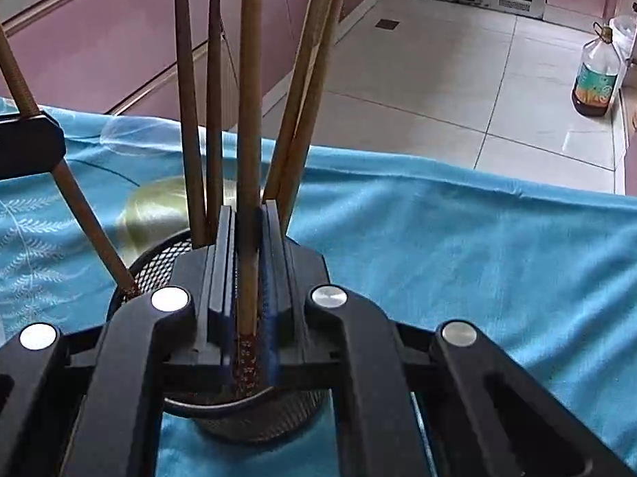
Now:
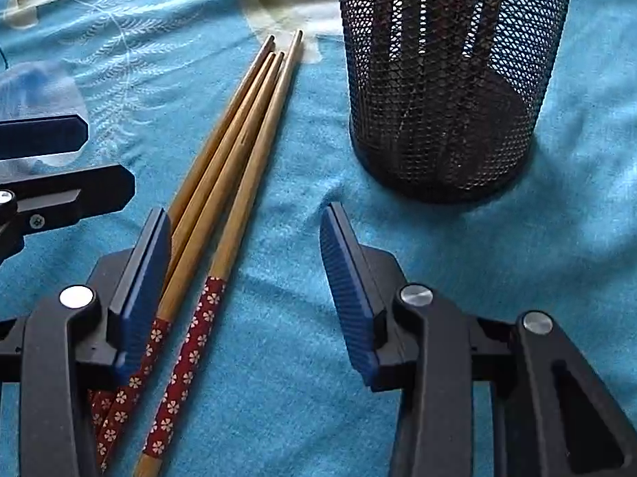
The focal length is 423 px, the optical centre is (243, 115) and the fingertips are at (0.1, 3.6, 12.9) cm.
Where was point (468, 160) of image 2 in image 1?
[257, 423]
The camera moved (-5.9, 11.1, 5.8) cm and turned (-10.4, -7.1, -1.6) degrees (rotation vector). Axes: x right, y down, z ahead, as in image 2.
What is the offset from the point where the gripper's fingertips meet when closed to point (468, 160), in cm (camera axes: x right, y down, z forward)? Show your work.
Same point in image 1: (257, 423)
Lens distortion: too large to triangulate
Estimated depth ≈ 13.2 cm
Right of the camera ≈ 7.8 cm
Down from the camera ≈ 1.6 cm
Offset = (right, down, depth) - fingertips = (7.8, 1.6, 13.2) - (0.1, 3.6, 12.9) = (7.7, -2.0, 0.3) cm
Between the fingers? no
